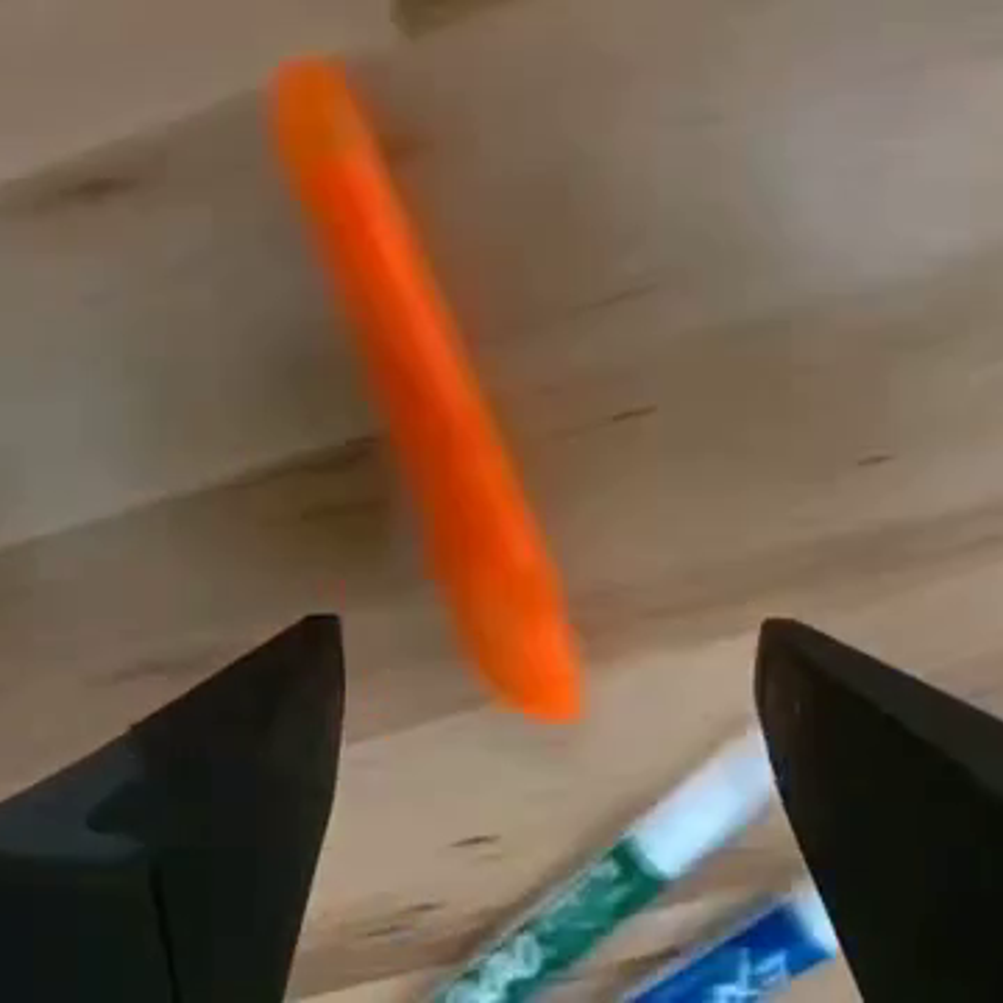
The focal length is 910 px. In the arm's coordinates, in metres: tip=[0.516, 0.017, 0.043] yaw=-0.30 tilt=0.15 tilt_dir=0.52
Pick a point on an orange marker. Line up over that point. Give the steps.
Orange marker: at (488, 553)
Going straight down, the gripper lands at: (546, 613)
Offset right in the picture ≈ -0.008 m
Offset up in the picture ≈ 0.009 m
Picture right, in the arm's axes = (cos(yaw), sin(yaw)) = (cos(-0.30), sin(-0.30)) = (0.955, -0.296)
Picture up, in the arm's axes = (-sin(yaw), cos(yaw)) = (0.296, 0.955)
Move = offset right × picture right + offset up × picture up = -0.008 × (0.955, -0.296) + 0.009 × (0.296, 0.955) = (-0.005, 0.011) m
Target = tip + move = (0.516, 0.017) + (-0.005, 0.011) = (0.511, 0.028) m
Distance to move = √((-0.005)² + 0.011²) = 0.012 m
Lined up to begin with (within 0.02 m)? 0.012 < 0.02, so yes
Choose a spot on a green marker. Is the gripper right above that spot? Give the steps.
Green marker: at (717, 803)
Going straight down, the gripper lands at: (546, 613)
Offset right in the picture ≈ 0.030 m
Offset up in the picture ≈ -0.038 m
Picture right, in the arm's axes = (cos(yaw), sin(yaw)) = (cos(-0.30), sin(-0.30)) = (0.955, -0.296)
Picture up, in the arm's axes = (-sin(yaw), cos(yaw)) = (0.296, 0.955)
Move = offset right × picture right + offset up × picture up = 0.030 × (0.955, -0.296) + (-0.038) × (0.296, 0.955) = (0.017, -0.045) m
Target = tip + move = (0.516, 0.017) + (0.017, -0.045) = (0.533, -0.028) m
Distance to move = √(0.017² + (-0.045)²) = 0.048 m
Lined up (within 0.02 m)? 0.048 ≥ 0.02, so no
